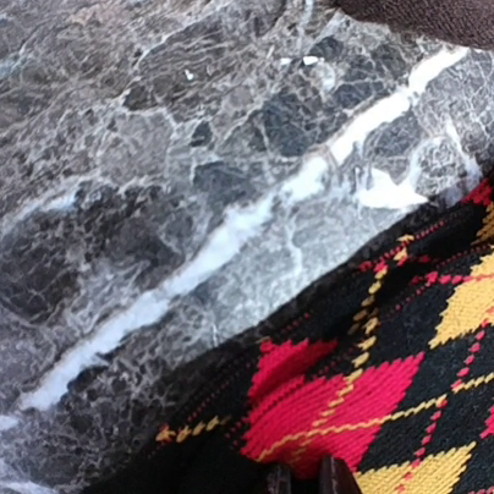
Which direction, right or left in the image, do you nudge the sock at (492,4) to move it nearer the marble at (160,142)?
Answer:
Left
Shifting my gaze from the marble to the sock at (492,4) in this shot, do my eyes move left or right?
Answer:
Right
If you index the photo as a matrix with rows counted from the top, does the marble sit in an earlier row than the sock at (492,4)?
Answer:
No
